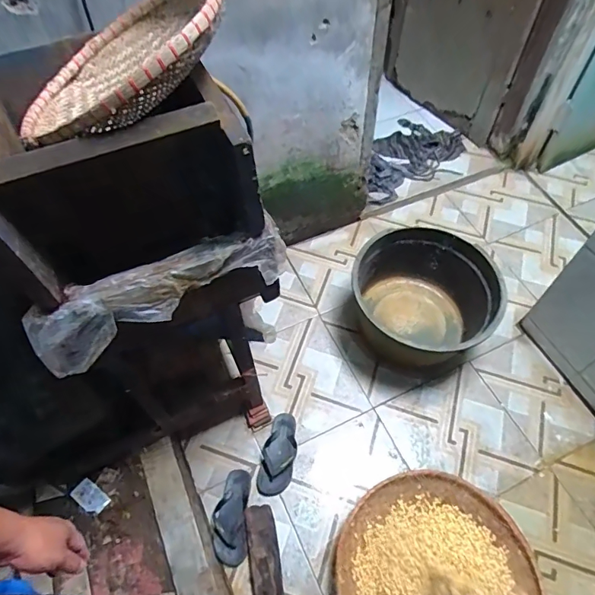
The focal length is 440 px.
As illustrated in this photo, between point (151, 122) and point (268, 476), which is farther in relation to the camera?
point (268, 476)

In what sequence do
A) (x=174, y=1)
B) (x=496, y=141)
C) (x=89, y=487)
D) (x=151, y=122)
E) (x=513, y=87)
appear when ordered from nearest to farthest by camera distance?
(x=151, y=122)
(x=174, y=1)
(x=89, y=487)
(x=513, y=87)
(x=496, y=141)

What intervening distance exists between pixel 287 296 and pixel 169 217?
39.04 inches

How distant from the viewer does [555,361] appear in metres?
1.560

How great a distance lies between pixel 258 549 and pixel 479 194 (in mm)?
1690

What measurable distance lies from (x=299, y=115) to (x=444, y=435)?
1.131 metres

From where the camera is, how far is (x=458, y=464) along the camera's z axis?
4.593 ft

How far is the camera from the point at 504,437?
1.443 metres

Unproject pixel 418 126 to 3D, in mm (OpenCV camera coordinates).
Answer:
(597, -840, 2156)

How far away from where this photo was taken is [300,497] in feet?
4.419

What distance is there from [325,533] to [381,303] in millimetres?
841

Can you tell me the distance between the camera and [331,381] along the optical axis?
61.28 inches

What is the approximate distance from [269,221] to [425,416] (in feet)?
3.390

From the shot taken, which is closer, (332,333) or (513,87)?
(332,333)

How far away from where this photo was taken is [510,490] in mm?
1370

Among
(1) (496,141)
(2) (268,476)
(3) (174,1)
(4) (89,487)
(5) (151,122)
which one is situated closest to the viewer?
(5) (151,122)

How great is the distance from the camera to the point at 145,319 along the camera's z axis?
2.313 ft

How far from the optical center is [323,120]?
1.420 meters

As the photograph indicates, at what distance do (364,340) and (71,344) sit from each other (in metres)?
1.120

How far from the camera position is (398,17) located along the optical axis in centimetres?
212.2

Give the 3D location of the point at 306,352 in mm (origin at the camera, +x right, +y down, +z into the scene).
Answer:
(32, 200, 1600)

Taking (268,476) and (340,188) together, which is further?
(340,188)

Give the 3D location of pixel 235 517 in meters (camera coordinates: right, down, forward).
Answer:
(-0.180, 0.641, 1.284)
